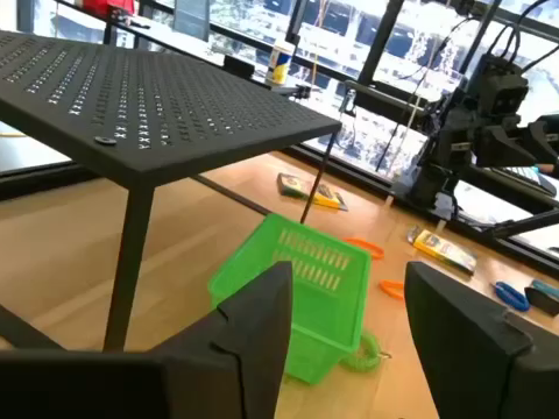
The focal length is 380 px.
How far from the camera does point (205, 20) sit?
3.41 metres

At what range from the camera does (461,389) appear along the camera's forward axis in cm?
7.1

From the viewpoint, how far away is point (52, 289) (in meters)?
0.30

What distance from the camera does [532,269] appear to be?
25.53 inches

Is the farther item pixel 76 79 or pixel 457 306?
pixel 76 79

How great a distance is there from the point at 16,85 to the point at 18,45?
0.11 meters

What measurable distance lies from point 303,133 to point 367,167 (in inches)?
20.66

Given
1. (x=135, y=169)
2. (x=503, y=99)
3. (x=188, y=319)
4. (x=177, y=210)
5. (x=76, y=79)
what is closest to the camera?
(x=135, y=169)

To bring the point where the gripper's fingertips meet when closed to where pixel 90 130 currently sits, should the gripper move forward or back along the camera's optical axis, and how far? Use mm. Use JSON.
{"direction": "forward", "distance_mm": 81}

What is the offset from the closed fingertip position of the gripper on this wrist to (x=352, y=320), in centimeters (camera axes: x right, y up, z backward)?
(3.8, -6.8, -18.7)

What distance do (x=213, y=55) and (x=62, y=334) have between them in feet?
7.38

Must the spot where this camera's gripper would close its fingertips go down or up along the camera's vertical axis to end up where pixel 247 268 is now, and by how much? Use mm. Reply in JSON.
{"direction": "down", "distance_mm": 32}

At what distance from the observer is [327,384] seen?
0.950ft

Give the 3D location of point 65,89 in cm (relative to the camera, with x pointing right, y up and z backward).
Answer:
(-12.5, 7.1, -23.3)

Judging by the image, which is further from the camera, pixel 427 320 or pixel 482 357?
pixel 427 320

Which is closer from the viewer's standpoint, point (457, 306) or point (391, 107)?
point (457, 306)

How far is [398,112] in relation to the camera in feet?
3.90

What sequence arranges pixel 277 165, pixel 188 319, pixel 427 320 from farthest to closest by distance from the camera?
pixel 277 165
pixel 188 319
pixel 427 320

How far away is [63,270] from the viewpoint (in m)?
0.32

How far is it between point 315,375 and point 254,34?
142.23 inches

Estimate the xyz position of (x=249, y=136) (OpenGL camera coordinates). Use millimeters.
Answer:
(-20, 51, -268)

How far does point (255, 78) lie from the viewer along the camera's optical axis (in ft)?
6.61

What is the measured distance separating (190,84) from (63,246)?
183mm

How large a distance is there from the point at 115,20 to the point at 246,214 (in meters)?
2.34

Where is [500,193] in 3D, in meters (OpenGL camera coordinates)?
(0.639, 0.046, -1.035)

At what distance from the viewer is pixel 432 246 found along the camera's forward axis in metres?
0.58

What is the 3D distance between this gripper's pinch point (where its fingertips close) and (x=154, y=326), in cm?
22.9
